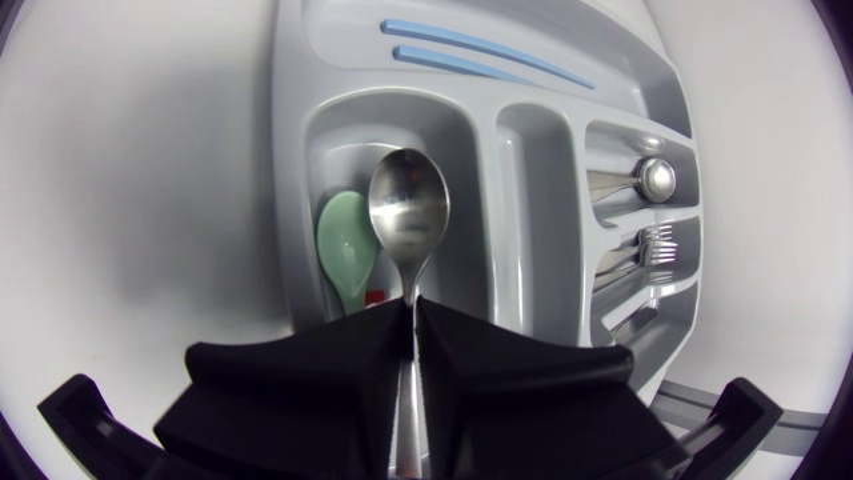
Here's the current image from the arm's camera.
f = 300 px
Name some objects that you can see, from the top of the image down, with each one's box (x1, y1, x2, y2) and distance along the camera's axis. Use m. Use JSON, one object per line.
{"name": "gray cutlery tray", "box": [273, 0, 702, 401], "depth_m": 0.146}
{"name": "green spoon", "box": [316, 191, 377, 315], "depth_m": 0.112}
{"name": "metal fork", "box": [597, 224, 677, 273], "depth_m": 0.224}
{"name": "red object", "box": [364, 291, 385, 305], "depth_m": 0.122}

